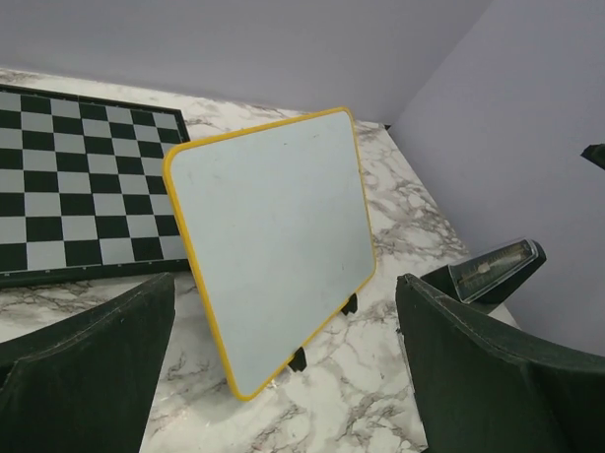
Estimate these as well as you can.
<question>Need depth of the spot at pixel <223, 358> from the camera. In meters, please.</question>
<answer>Around 0.387 m.</answer>
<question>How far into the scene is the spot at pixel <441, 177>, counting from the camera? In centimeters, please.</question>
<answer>It's 99.5 cm away.</answer>
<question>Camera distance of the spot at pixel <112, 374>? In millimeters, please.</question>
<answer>Maybe 98 mm.</answer>
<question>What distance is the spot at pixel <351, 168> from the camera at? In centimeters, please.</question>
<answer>Roughly 59.6 cm from the viewpoint.</answer>
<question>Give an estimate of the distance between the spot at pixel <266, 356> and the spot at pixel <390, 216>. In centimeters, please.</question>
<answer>Looks like 48.3 cm.</answer>
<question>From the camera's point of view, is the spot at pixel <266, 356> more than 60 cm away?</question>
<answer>no</answer>
